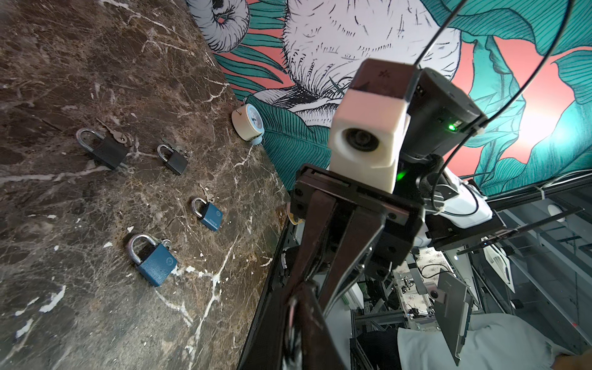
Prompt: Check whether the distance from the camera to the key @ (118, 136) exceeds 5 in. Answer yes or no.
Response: Yes

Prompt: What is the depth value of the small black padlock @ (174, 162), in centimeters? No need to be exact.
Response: Around 34 cm.

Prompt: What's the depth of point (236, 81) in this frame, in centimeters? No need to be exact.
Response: Its depth is about 69 cm.

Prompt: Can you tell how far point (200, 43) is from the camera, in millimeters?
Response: Estimated at 559 mm.

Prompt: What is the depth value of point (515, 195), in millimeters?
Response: Estimated at 662 mm.

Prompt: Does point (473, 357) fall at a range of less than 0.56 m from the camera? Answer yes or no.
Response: No

